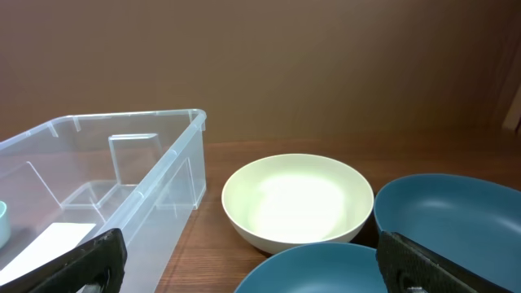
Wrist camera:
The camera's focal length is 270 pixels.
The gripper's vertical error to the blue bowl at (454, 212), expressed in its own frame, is 0.16 m down.
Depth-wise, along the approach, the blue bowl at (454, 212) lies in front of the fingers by 0.22 m.
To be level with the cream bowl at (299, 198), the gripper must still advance 0.28 m.
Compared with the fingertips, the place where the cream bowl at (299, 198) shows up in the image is higher.
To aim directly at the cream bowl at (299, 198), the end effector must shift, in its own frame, down.
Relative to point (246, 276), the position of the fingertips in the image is higher.
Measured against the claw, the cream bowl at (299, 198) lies right.
